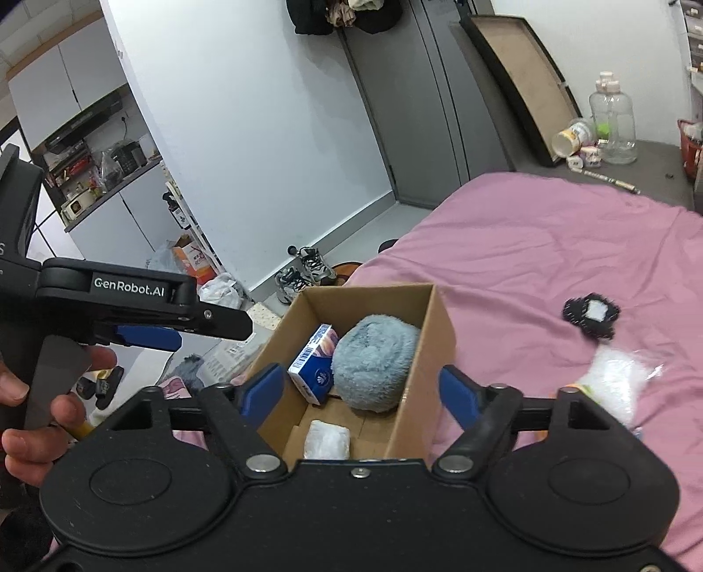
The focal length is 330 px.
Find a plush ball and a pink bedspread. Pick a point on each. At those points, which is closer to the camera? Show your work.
Plush ball: pixel (372, 360), depth ~ 27.8 cm
Pink bedspread: pixel (513, 245), depth ~ 42.8 cm
Depths: 27.8 < 42.8
Answer: plush ball
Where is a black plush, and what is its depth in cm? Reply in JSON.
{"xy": [574, 310], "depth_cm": 29.8}
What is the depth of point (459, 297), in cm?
38.5
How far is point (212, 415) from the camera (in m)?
0.074
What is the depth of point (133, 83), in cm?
84.7
